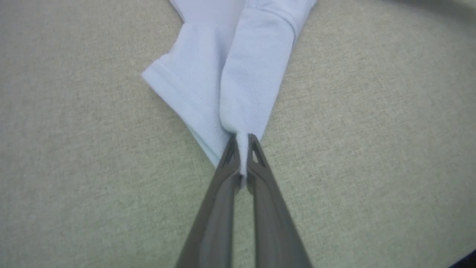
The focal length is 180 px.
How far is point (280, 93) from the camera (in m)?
0.15
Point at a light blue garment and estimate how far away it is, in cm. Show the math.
Position in the image: (215, 78)
Opposite edges: (173, 46), (279, 88)
Size in the image = sqrt((279 - 173)**2 + (88 - 46)**2) = 114 px
Real size ~ 8.8 cm
Depth = focal length * real size / size in the image = 180 * 8.8 / 114 = 13.9 cm
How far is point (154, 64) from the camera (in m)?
0.13
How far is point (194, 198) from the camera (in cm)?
12.5
